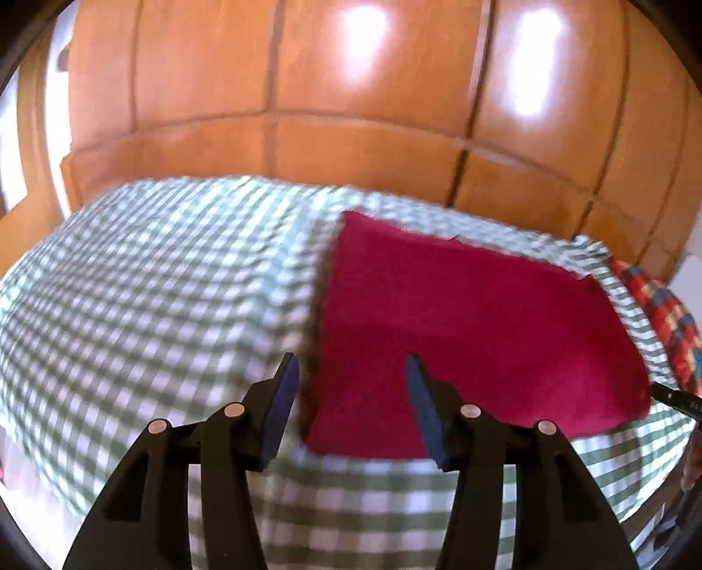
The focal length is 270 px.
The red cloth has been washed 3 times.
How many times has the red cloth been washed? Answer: The red cloth has been washed 3 times.
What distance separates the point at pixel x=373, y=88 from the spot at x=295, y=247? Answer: Somewhere around 13.8 inches.
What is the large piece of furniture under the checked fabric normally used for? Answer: sleeping or resting
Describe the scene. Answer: A dark red cloth lies spread out on a bed covered with a green and white checked sheet. Glossy brown wooden panels stand behind the bed, and black gripper fingers reach in from the bottom. Part of another dark gripper and a patterned fabric can be seen at the right.
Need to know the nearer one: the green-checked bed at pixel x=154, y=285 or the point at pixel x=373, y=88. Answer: Should be the green-checked bed.
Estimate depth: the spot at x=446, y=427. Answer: 2.9 inches from the camera.
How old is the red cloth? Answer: The photo can't show how old the red cloth is.
